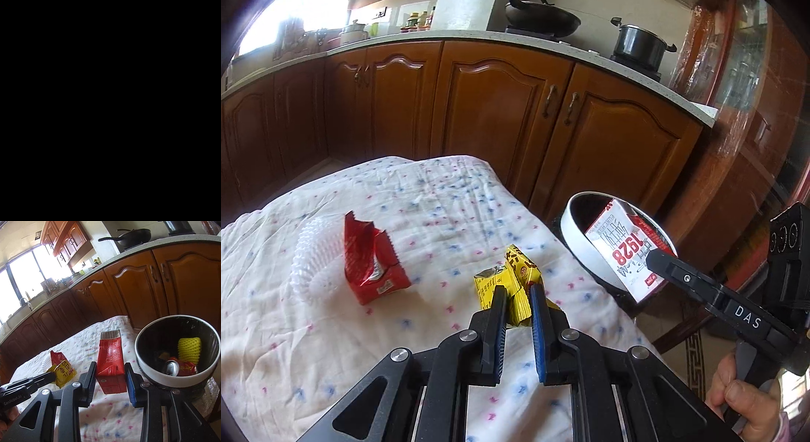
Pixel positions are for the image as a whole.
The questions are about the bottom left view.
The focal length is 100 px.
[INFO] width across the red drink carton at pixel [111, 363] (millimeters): 30
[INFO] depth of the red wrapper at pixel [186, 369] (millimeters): 176
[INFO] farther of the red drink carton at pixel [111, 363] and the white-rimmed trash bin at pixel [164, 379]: white-rimmed trash bin
